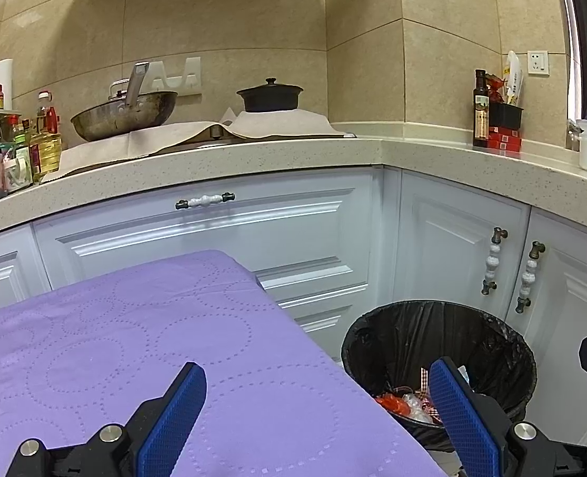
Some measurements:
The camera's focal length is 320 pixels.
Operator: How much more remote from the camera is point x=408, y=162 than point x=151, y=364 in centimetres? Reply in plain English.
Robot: About 36.1 cm further away.
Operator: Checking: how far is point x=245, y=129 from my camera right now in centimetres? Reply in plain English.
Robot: It's about 75.8 cm away.
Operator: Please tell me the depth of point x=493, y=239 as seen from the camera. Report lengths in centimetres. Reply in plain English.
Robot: Close to 44.0 cm.
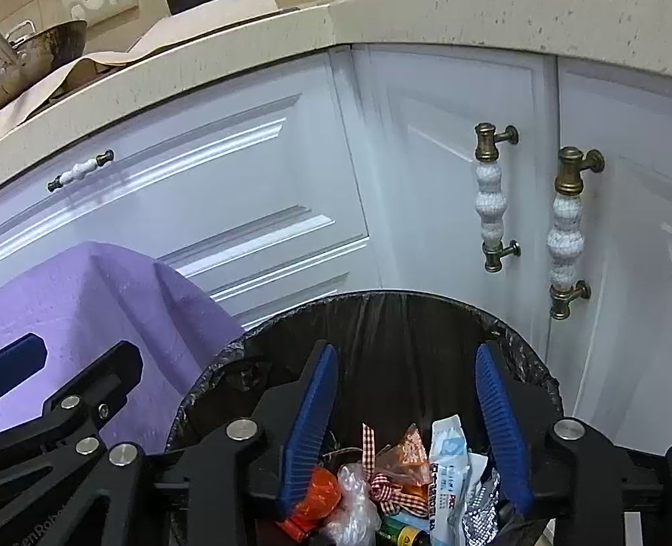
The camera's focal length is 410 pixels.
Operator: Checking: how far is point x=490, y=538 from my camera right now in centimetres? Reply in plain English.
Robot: It's about 25.8 cm away.
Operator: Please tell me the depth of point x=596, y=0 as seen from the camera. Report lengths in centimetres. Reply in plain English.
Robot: Close to 11.1 cm.
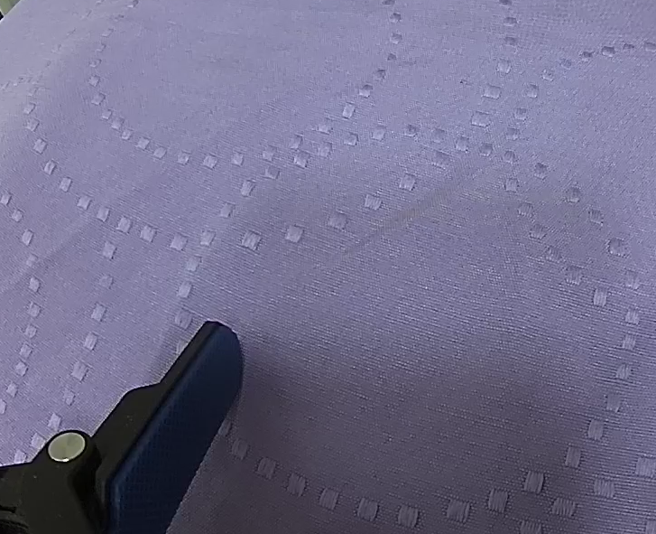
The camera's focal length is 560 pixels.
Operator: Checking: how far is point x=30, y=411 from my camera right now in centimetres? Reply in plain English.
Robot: It's about 12.0 cm away.
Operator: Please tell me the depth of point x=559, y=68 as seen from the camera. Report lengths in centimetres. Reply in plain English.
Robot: Close to 13.3 cm.
